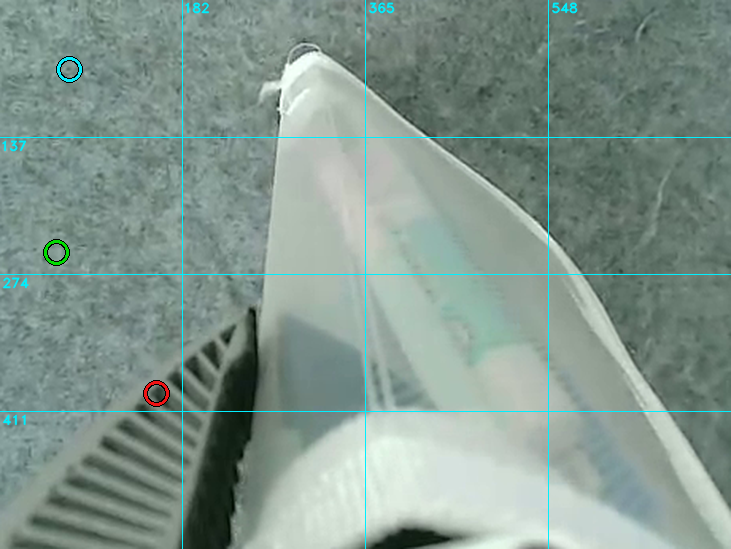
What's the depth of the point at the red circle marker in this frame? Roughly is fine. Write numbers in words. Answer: eleven centimetres
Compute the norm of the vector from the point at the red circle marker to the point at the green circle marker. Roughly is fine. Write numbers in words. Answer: sixteen centimetres
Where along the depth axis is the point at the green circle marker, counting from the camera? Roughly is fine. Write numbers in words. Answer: twenty-five centimetres
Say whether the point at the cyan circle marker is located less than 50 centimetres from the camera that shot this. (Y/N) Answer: Y
